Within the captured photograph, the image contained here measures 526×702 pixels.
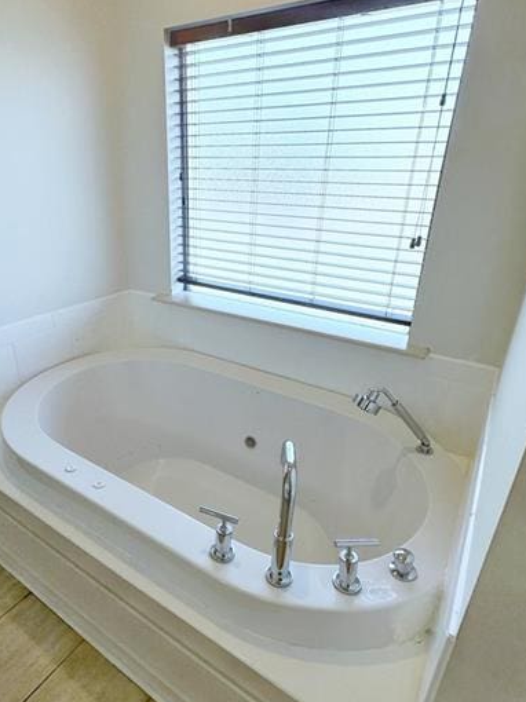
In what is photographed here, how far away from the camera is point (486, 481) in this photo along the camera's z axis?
2.73ft

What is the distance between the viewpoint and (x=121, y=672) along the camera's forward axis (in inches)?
48.8

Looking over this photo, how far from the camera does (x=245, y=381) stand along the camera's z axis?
1818 mm

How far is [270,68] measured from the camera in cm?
155

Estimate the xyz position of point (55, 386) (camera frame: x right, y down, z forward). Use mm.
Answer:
(-911, 153, 1715)

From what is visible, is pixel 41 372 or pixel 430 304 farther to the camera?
pixel 41 372

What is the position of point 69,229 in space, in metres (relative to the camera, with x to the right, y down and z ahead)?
(-0.87, -0.54, 1.76)

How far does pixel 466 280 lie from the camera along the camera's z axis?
56.4 inches

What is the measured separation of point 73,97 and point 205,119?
1.81ft

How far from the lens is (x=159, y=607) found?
1.03 metres

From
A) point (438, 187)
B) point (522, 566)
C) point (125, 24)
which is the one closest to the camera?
point (522, 566)

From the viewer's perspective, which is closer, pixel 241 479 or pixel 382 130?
pixel 382 130

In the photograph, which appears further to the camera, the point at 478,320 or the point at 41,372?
the point at 41,372

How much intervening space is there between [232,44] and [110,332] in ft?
4.51

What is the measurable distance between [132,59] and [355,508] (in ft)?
6.67

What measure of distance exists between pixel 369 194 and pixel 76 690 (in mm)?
1864

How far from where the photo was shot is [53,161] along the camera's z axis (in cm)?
163

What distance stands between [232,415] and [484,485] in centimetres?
117

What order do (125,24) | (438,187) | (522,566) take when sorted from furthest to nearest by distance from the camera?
(125,24) > (438,187) > (522,566)

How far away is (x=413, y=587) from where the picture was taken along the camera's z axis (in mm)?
992

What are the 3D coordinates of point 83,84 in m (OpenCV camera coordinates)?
(-0.76, -1.11, 1.65)

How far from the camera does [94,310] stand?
1976 millimetres

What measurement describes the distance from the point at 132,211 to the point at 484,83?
1434mm
